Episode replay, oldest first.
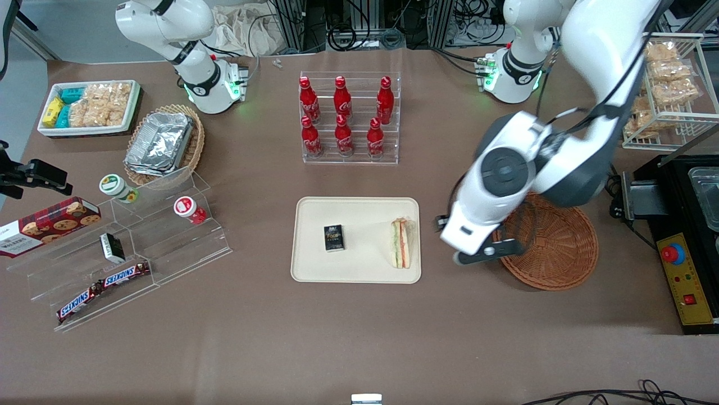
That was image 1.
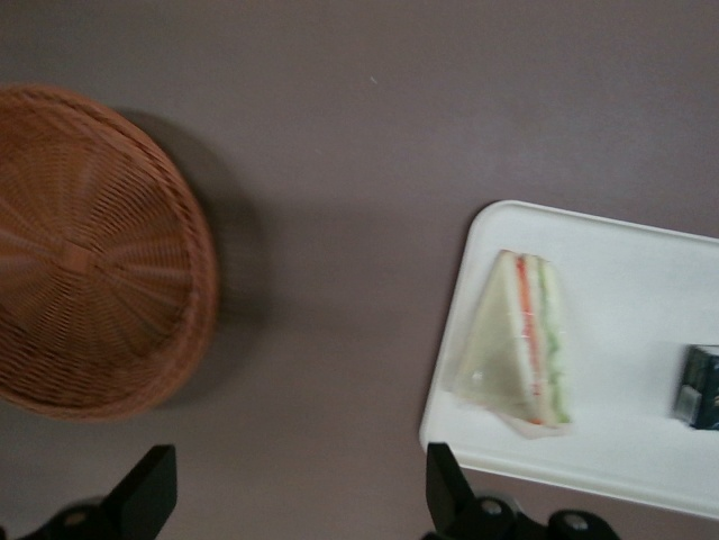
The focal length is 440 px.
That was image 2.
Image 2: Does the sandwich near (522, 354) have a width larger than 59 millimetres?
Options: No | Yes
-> Yes
